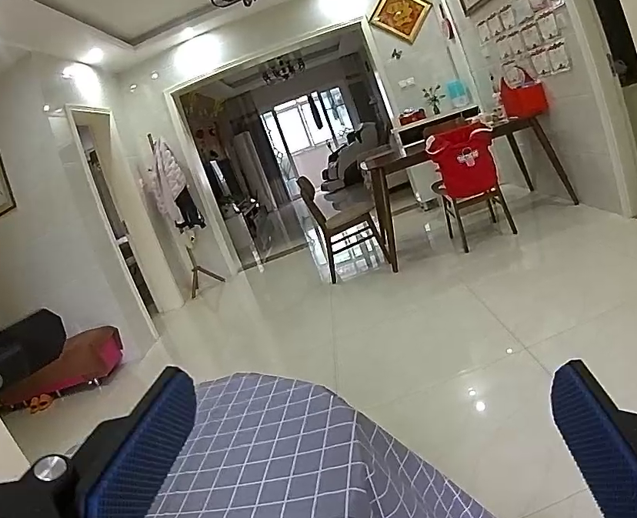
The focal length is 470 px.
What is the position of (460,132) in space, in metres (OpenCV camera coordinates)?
(0.848, -0.767, 2.703)

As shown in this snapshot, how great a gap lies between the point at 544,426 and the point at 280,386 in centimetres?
97.8

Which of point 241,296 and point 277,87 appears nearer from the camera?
point 241,296

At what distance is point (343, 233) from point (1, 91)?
2.915 metres

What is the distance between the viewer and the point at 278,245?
504.1cm

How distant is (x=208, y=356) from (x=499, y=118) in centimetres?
255.4

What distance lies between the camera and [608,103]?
2.172 m

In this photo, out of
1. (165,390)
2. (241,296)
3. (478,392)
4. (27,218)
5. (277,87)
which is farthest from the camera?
(277,87)

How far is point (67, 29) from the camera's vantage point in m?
2.845

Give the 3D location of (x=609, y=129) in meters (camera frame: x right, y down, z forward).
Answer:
(1.617, -0.720, 2.225)

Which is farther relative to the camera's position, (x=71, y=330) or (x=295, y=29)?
(x=295, y=29)

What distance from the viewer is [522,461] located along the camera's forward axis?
1.144 metres

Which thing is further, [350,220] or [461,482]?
[350,220]

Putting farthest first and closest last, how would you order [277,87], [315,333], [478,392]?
1. [277,87]
2. [315,333]
3. [478,392]

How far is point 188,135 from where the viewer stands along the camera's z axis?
4.474m

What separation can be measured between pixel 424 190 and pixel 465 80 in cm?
115.5

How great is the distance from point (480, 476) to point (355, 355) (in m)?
1.060

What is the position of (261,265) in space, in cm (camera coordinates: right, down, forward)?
(-56.7, 6.2, 474.1)

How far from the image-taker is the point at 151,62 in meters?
4.273

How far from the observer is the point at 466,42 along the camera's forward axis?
3780 millimetres

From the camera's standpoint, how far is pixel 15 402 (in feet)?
9.812

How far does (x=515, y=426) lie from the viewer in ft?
4.223

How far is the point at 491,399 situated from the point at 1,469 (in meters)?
2.005
